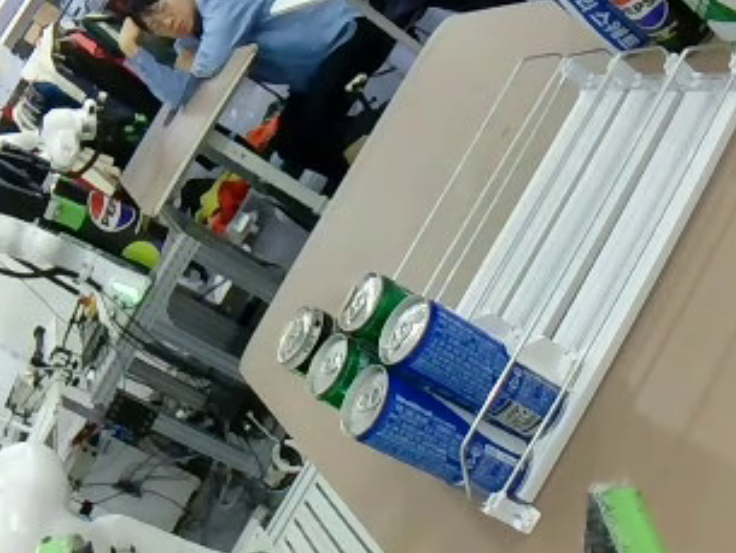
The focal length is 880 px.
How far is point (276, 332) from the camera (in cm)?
117.4
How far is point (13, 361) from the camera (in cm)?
270.6
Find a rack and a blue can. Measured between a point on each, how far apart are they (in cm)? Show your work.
Rack: at (575, 259), depth ≈ 69.8 cm
Blue can: at (401, 421), depth ≈ 56.1 cm
Offset in the image plane ≈ 17.7 cm
Depth offset = 69.8 - 56.1 = 13.7 cm
Straight-line distance = √(offset in the image plane² + depth offset²) = √(17.7² + 13.7²) = 22.4 cm
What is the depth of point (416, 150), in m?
1.083
